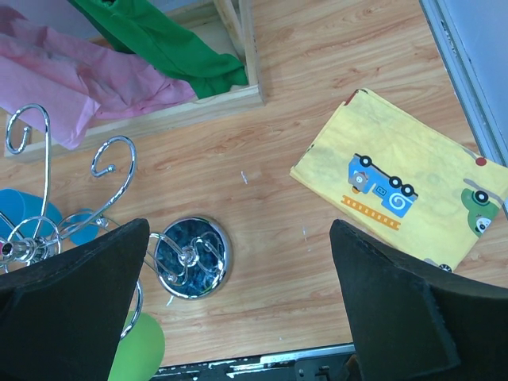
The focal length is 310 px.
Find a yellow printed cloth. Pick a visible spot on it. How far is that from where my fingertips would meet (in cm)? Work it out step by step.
Where the fingertips would meet: at (238, 229), depth ~ 14.9 cm
Yellow printed cloth: at (422, 190), depth ~ 46.9 cm
Ahead = object depth - fingertip depth = 46.9 - 14.9 = 32.0 cm
Right of the fingertips ~ 26.8 cm
Down from the fingertips ~ -1.6 cm
Distance = sqrt(ahead**2 + right**2 + down**2) = sqrt(32.0**2 + 26.8**2 + (-1.6)**2) = 41.8 cm
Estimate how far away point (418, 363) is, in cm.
7.5
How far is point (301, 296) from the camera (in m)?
0.494
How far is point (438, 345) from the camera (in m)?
0.066
